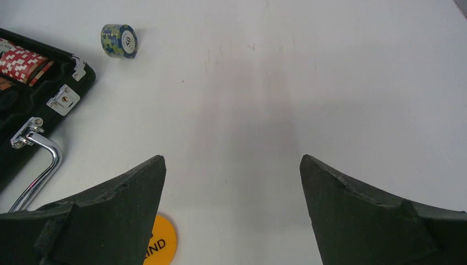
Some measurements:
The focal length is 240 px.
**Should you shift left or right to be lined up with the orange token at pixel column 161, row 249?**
left

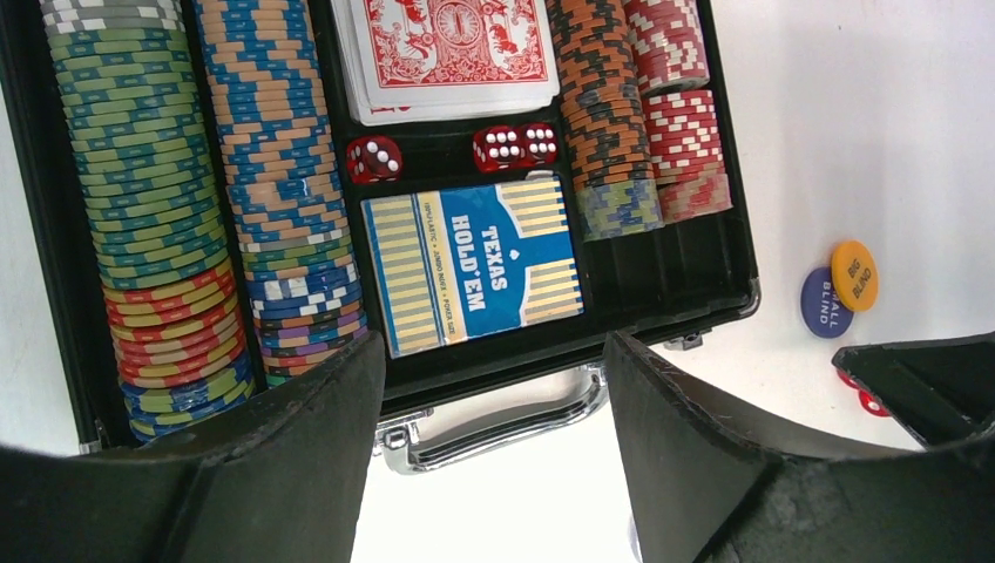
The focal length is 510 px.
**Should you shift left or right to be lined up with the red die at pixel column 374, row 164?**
left

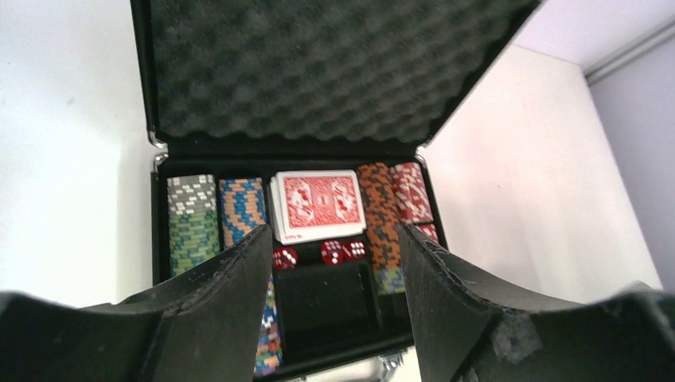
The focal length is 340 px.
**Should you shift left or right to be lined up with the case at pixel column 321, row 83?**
left

